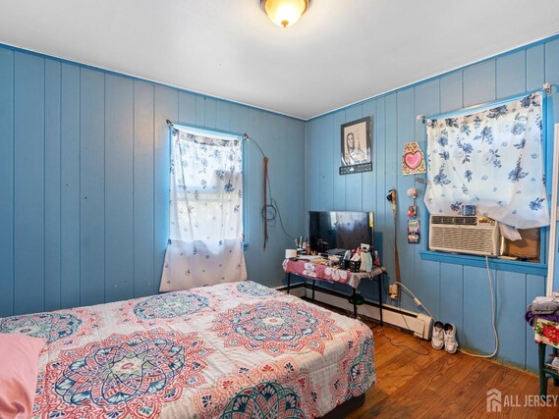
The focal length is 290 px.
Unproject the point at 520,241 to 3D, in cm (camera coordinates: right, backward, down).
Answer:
(195, -237, 26)

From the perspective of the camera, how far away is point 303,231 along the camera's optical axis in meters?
4.20

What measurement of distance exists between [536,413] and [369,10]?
2.73 m

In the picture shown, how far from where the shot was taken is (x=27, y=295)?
2327 mm

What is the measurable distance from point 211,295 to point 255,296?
383mm

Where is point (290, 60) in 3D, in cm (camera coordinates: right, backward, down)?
(9, -246, -127)

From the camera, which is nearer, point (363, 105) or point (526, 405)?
point (526, 405)

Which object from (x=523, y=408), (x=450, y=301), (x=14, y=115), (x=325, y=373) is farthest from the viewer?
(x=450, y=301)

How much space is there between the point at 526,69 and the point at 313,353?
2626mm

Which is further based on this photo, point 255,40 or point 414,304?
point 414,304

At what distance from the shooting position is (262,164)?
3.74m

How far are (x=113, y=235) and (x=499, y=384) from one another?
11.0 ft

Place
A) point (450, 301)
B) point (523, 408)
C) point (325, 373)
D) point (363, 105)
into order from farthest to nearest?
point (363, 105) → point (450, 301) → point (523, 408) → point (325, 373)

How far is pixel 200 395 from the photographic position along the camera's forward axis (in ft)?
3.90

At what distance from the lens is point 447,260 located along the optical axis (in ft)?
8.85

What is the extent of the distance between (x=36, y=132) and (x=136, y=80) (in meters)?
0.97

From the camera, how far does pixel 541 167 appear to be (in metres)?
2.15

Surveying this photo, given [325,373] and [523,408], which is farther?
[523,408]

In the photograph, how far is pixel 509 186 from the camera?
2.31m

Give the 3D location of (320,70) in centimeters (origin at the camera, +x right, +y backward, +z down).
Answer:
(38, -265, -127)

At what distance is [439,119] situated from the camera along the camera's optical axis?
2.73 metres

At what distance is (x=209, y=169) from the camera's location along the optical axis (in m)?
3.22

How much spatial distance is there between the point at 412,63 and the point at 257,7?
1.47m
